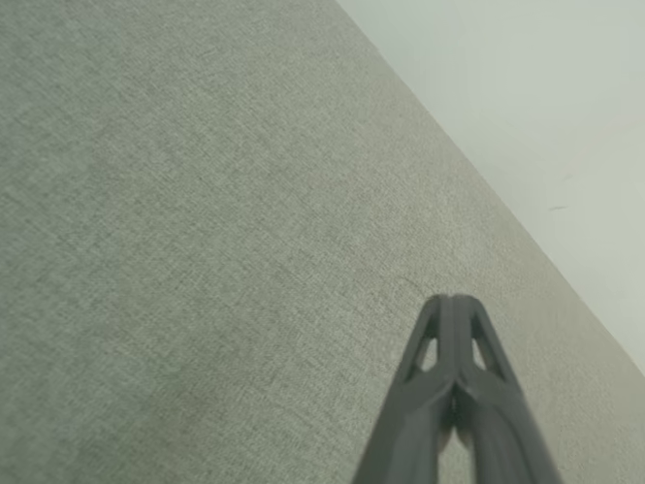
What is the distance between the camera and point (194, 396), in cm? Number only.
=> 15.8
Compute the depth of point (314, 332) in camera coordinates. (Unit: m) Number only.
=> 0.195
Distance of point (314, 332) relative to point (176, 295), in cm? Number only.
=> 5.4
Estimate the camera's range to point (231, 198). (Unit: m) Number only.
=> 0.205
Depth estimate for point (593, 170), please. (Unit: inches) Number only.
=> 22.4
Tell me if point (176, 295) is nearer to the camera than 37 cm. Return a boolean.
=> true
